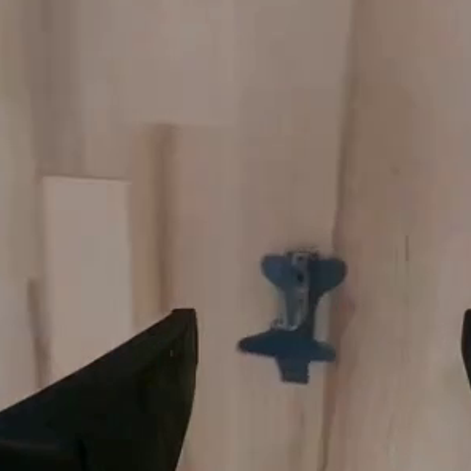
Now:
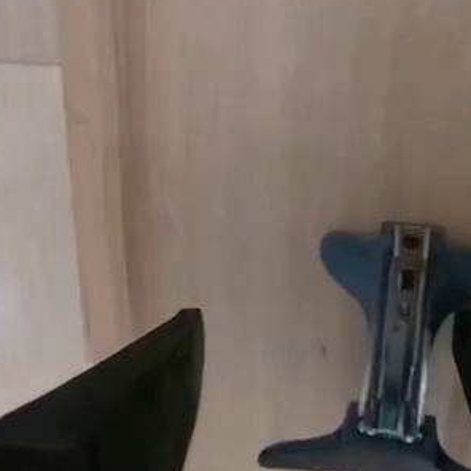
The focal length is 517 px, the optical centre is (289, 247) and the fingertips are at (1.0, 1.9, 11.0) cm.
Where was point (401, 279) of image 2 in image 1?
[297, 277]
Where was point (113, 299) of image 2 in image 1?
[150, 304]
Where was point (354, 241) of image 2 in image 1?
[275, 258]
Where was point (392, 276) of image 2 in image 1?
[293, 275]
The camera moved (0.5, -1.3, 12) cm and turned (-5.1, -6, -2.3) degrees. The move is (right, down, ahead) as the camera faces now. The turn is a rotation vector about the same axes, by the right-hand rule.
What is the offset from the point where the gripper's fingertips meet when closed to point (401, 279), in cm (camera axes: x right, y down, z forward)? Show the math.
In image 1: (297, 277)
Lens distortion: small
Corrected for the turn = (297, 277) rotated by (5.1, 6, 2.3) degrees = (351, 232)
Parallax in x = 351 − 401 = -50 px
Pixels from centre = 351 − 289 = 62 px
Depth = (focal length × move right − pixels from centre × move ahead) ÷ parallax = (517 × 0.5 − 62 × 12) ÷ (-50) = (258.5 − 744) ÷ (-50) = -485.5 ÷ (-50) = 9.7 cm
Right of the camera = (x − centre x) × depth ÷ focal length = (401 − 289) × 9.7 ÷ 517 = 2.1 cm
Down from the camera = (y − centre y) × depth ÷ focal length = (279 − 247) × 9.7 ÷ 517 = 0.6 cm
Offset = (right, down, depth) − fingertips = (2.1, 0.6, 9.7) − (1.0, 1.9, 11.0) = (1.1, -1.3, -1.3) cm
Between the fingers? maybe
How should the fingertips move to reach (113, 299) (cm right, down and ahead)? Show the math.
In image 1: (150, 304)
Lens distortion: small
Corrected for the turn = (150, 304) rotated by (5.1, 6, 2.3) degrees = (206, 253)
Parallax in x = 206 − 113 = 93 px
Pixels from centre = 206 − 289 = -83 px
Depth = (focal length × move right − pixels from centre × move ahead) ÷ parallax = (517 × 0.5 − (-83) × 12) ÷ 93 = (258.5 − (-996)) ÷ 93 = 1254.5 ÷ 93 = 13.5 cm
Right of the camera = (x − centre x) × depth ÷ focal length = (113 − 289) × 13.5 ÷ 517 = -4.6 cm
Down from the camera = (y − centre y) × depth ÷ focal length = (299 − 247) × 13.5 ÷ 517 = 1.4 cm
Offset = (right, down, depth) − fingertips = (-4.6, 1.4, 13.5) − (1.0, 1.9, 11.0) = (-5.6, -0.5, 2.5) cm
Between the fingers? no
